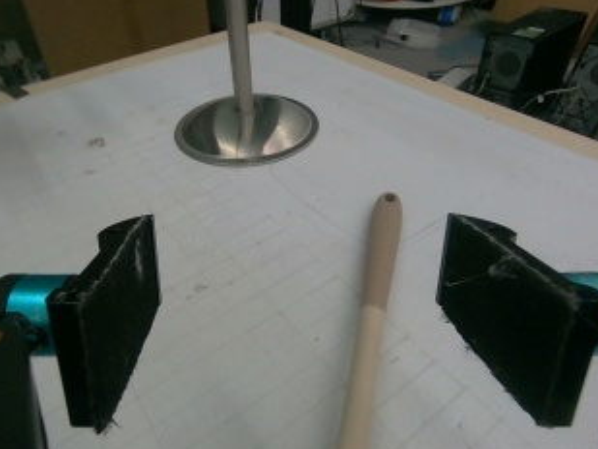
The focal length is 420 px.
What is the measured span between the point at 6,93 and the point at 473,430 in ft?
2.201

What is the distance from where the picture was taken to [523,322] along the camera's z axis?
0.255 feet

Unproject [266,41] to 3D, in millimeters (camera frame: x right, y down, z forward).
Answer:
(-51, -278, 638)

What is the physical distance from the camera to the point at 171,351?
0.780ft

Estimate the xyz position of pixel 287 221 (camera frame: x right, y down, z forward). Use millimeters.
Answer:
(-10, -2, 323)

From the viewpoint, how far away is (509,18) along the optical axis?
2389mm

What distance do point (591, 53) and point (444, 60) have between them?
0.937 metres

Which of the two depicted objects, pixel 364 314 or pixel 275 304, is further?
pixel 275 304

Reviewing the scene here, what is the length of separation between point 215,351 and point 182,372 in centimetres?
2.2

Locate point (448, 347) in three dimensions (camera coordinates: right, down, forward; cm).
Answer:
(8.2, 6.9, 24.4)

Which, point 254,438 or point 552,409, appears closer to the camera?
point 552,409

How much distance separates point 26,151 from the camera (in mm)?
405

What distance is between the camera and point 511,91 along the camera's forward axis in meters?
1.571

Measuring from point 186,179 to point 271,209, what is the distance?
0.089 metres

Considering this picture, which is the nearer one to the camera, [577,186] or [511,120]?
[577,186]

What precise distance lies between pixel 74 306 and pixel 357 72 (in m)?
0.531

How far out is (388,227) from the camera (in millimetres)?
297

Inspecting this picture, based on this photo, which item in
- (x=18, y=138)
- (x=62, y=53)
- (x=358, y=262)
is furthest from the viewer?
(x=62, y=53)

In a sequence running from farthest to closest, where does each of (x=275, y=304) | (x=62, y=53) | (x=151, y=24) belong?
(x=151, y=24) → (x=62, y=53) → (x=275, y=304)

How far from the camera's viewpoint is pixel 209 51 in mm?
611

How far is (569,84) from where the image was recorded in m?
1.528

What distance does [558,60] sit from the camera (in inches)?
64.48

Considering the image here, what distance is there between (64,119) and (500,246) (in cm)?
50.0
